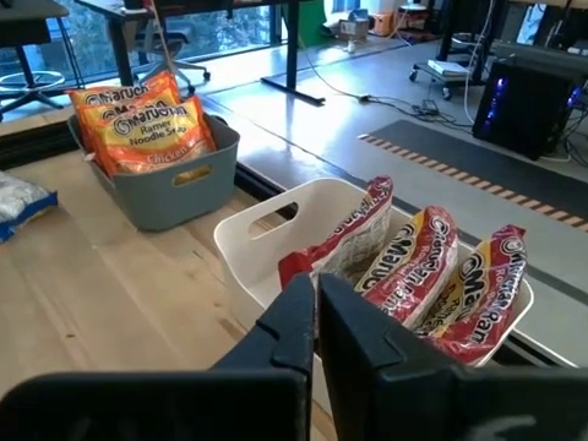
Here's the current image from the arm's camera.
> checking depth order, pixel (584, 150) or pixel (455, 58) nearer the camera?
pixel (584, 150)
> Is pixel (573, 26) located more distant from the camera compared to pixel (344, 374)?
yes
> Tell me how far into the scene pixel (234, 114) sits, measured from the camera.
2.92 meters
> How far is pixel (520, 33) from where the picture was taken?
2.98 meters
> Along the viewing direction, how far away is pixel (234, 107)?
3.03 meters
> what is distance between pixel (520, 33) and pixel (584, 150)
1.03 meters
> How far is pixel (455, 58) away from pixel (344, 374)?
4.28 meters
